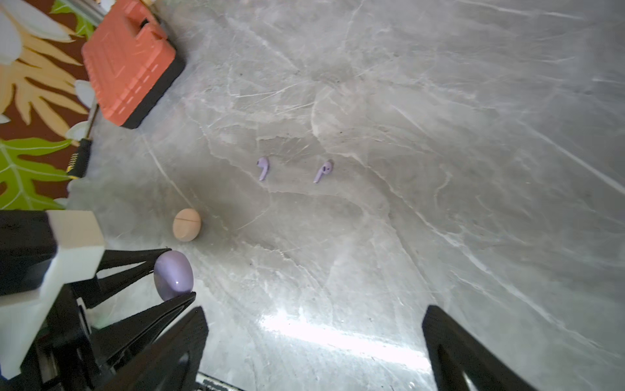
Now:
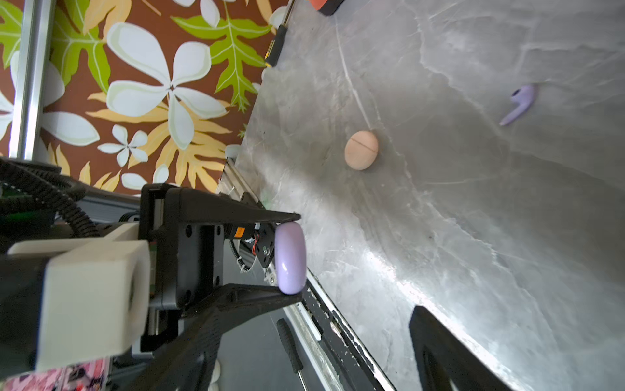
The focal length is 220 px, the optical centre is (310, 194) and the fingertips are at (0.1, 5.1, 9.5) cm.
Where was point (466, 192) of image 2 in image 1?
[259, 225]
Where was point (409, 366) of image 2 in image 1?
[270, 370]
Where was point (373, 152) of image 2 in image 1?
[197, 222]
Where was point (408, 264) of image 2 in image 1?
[244, 292]
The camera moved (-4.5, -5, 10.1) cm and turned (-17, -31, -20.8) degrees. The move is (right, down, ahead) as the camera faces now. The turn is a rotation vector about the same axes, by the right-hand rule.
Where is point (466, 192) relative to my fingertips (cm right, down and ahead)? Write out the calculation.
Match in image 1: (259, 225)
Lens distortion: small
Corrected for the turn = (259, 225) rotated by (17, 31, 20.8) degrees = (384, 161)
Parallax in x = 384 - 466 = -82 px
Pixels from centre = 384 - 310 = 74 px
Depth = (focal length * move right - pixels from centre * move ahead) / parallax = (220 * (-4.5) - 74 * 10.1) / (-82) = (-990 - 747.4) / (-82) = -1737.4 / (-82) = 21.2 cm
Right of the camera = (x - centre x) * depth / focal length = (466 - 310) * 21.2 / 220 = 15.0 cm
Down from the camera = (y - centre y) * depth / focal length = (192 - 194) * 21.2 / 220 = -0.2 cm
From the fingertips = (right, down, depth) - fingertips = (15.0, -0.2, 21.2) - (0.1, 5.1, 9.5) = (14.9, -5.3, 11.7) cm
Between the fingers? no
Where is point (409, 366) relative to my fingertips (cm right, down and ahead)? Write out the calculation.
Match in image 1: (270, 370)
Lens distortion: small
Corrected for the turn = (270, 370) rotated by (17, 31, 20.8) degrees = (347, 280)
Parallax in y = 280 - 366 = -86 px
Pixels from centre = 280 - 194 = 86 px
Depth = (focal length * move down - pixels from centre * move ahead) / parallax = (220 * (-5) - 86 * 10.1) / (-86) = (-1100 - 868.6) / (-86) = -1968.6 / (-86) = 22.9 cm
Right of the camera: about 10.3 cm
Down from the camera: about 16.7 cm
From the fingertips = (right, down, depth) - fingertips = (10.3, 16.7, 22.9) - (0.1, 5.1, 9.5) = (10.2, 11.6, 13.4) cm
Between the fingers? no
